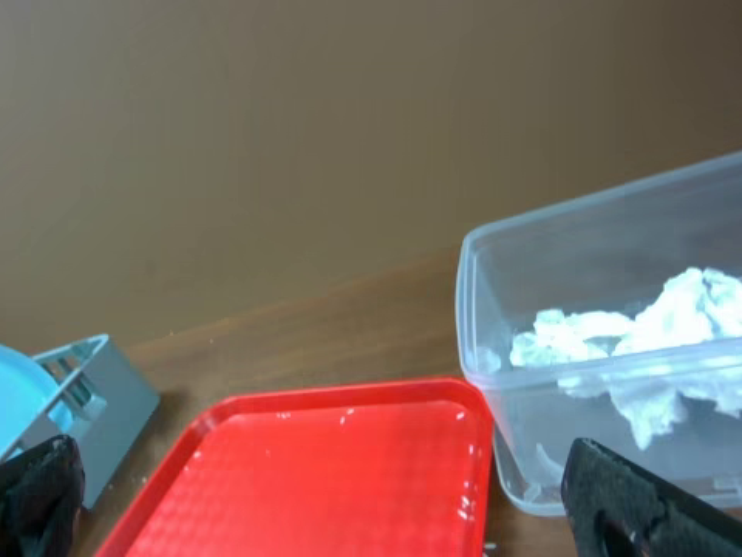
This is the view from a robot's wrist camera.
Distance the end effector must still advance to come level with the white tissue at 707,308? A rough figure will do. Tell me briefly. Still 21cm.
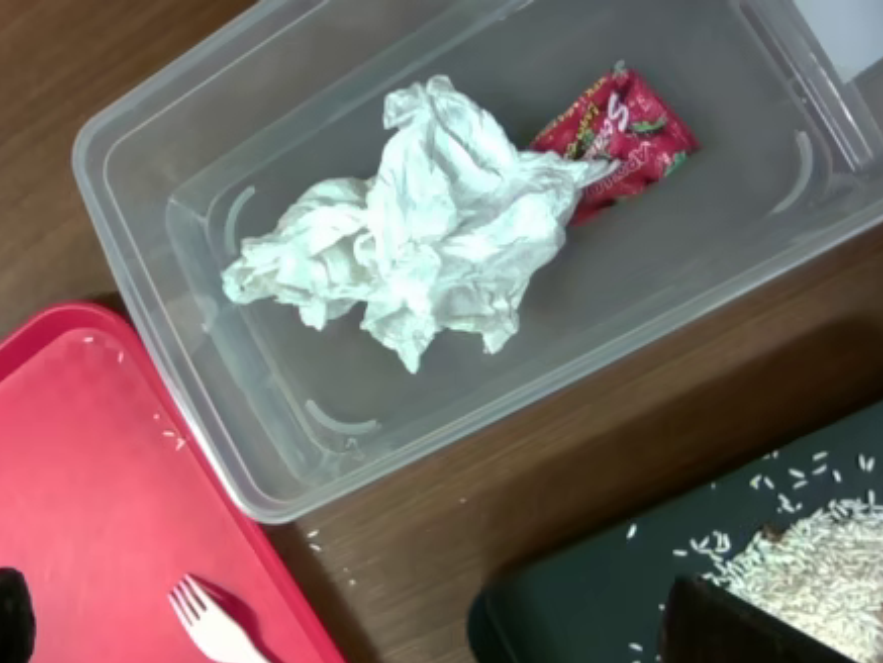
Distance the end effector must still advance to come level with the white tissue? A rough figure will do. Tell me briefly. Still 23cm.
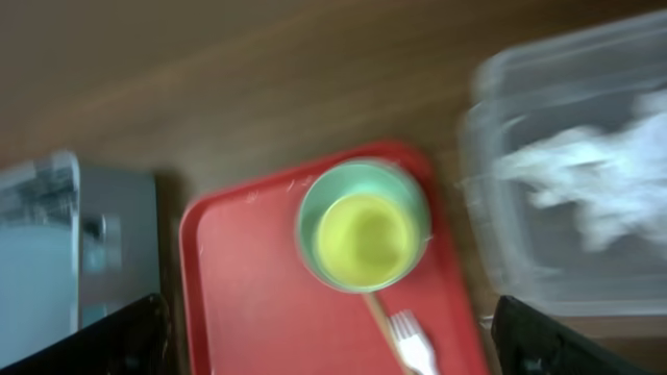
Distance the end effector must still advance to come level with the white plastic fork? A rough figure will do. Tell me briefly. Still 15cm.
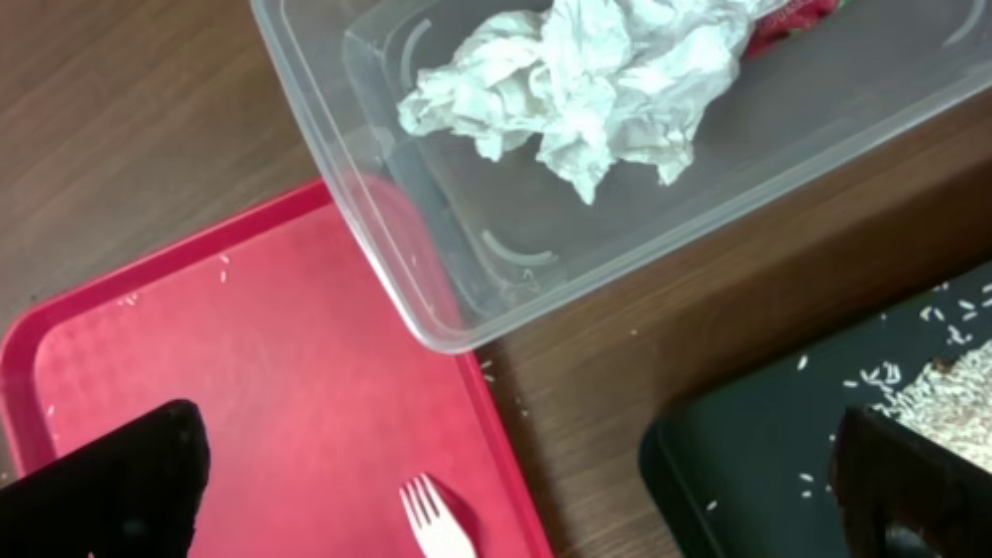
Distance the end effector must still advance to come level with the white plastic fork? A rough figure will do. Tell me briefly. Still 17cm.
